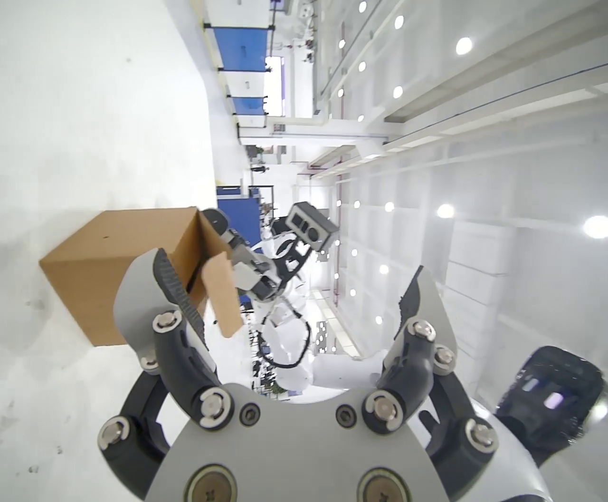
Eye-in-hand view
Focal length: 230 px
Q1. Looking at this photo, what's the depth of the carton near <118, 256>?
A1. 13cm.

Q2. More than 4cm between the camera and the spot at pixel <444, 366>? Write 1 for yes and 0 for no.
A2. 1

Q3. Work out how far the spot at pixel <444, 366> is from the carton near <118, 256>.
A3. 17cm.

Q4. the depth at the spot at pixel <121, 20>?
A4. 21cm.

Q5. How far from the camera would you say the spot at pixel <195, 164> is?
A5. 48cm.

